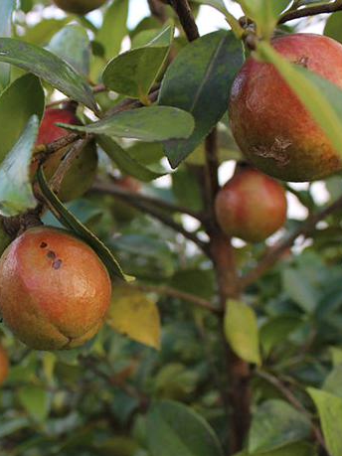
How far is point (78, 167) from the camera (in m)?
0.299
